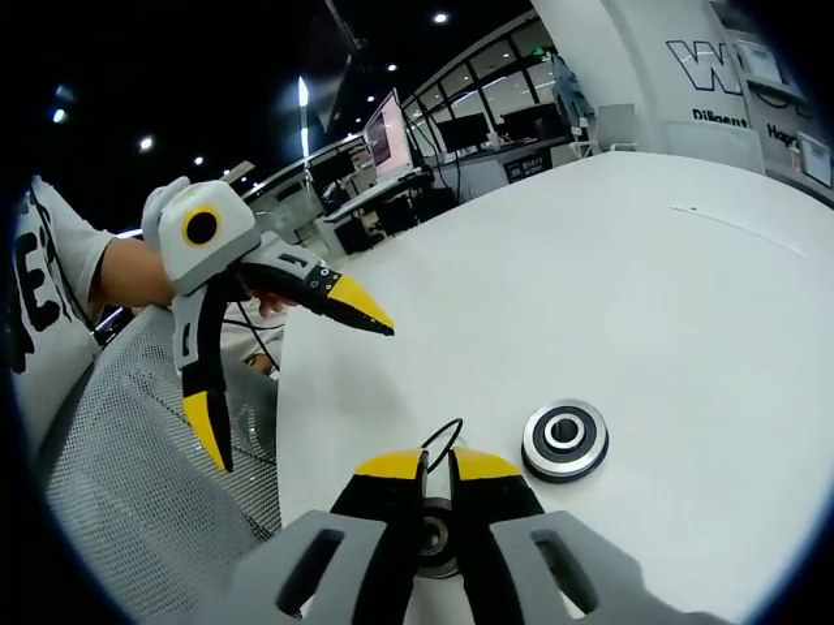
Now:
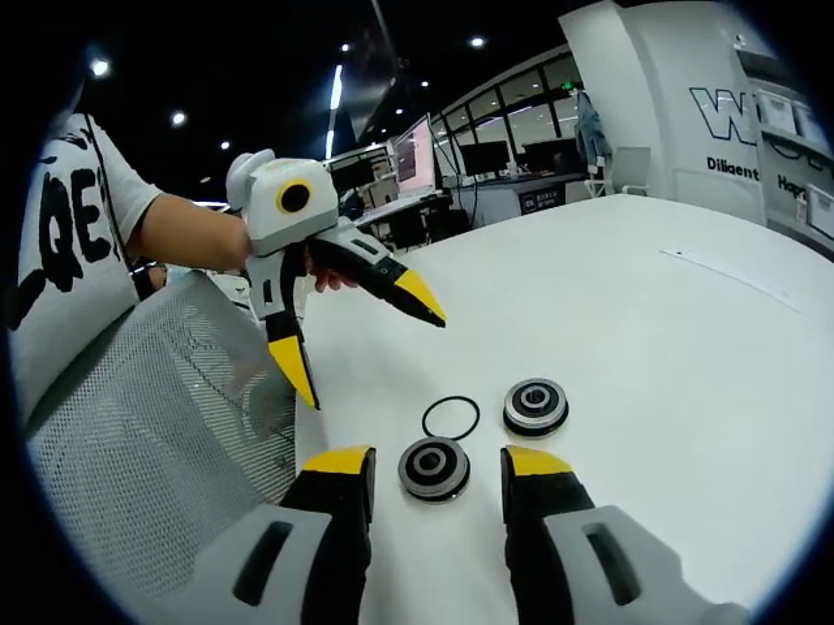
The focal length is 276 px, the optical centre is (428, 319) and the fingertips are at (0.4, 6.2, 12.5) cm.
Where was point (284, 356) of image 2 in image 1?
[194, 414]
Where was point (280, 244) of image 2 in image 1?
[201, 278]
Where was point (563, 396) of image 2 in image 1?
[602, 424]
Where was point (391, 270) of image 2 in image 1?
[322, 281]
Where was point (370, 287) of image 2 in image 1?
[308, 303]
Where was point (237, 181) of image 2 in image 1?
[148, 220]
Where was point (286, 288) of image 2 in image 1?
[207, 329]
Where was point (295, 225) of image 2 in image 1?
[211, 256]
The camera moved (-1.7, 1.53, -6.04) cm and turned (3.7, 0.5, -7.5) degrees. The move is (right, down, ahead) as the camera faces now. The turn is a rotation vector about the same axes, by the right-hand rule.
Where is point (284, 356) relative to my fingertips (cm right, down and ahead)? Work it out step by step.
In image 1: (194, 414)
Lens distortion: too large to triangulate
Depth by eye: about 15.0 cm
Right of the camera: about -8.7 cm
Down from the camera: about 2.2 cm
From the fingertips = (right, down, depth) - fingertips = (-8.7, 2.2, 15.0) - (0.4, 6.2, 12.5) = (-9.1, -4.0, 2.5) cm
Would closing now pinch that exact spot? no
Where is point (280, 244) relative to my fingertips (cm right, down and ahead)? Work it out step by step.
In image 1: (201, 278)
Lens distortion: too large to triangulate
Depth by eye: about 18.6 cm
Right of the camera: about -11.4 cm
Down from the camera: about -5.8 cm
From the fingertips = (right, down, depth) - fingertips = (-11.4, -5.8, 18.6) - (0.4, 6.2, 12.5) = (-11.8, -12.0, 6.1) cm
Would closing now pinch that exact spot? no
